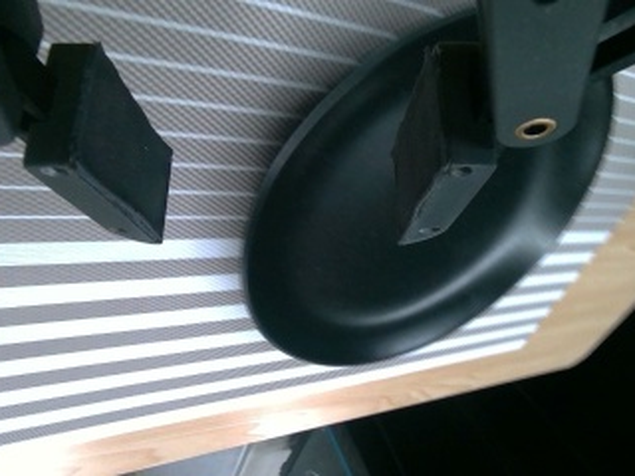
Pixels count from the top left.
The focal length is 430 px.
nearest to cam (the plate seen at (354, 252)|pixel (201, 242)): Pixel (201, 242)
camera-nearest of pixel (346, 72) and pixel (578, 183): Pixel (346, 72)
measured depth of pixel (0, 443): 224 millimeters
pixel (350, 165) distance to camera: 202 millimeters
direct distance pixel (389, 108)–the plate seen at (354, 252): 81 millimeters
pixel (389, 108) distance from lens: 192 millimeters
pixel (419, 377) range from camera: 392 millimeters
